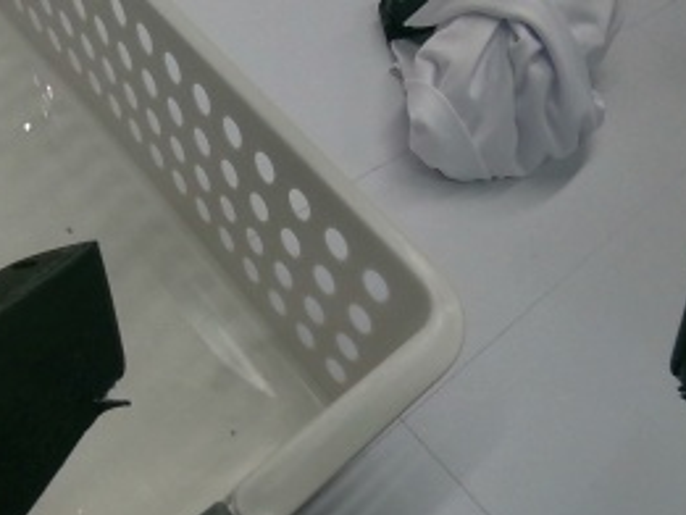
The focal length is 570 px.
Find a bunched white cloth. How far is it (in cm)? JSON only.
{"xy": [508, 80], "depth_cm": 23.2}
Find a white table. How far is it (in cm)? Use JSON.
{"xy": [597, 434], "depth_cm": 21.1}
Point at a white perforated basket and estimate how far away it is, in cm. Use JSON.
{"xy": [377, 308], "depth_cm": 14.4}
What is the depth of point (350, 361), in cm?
16.8
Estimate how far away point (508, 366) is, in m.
0.219
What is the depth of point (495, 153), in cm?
24.7
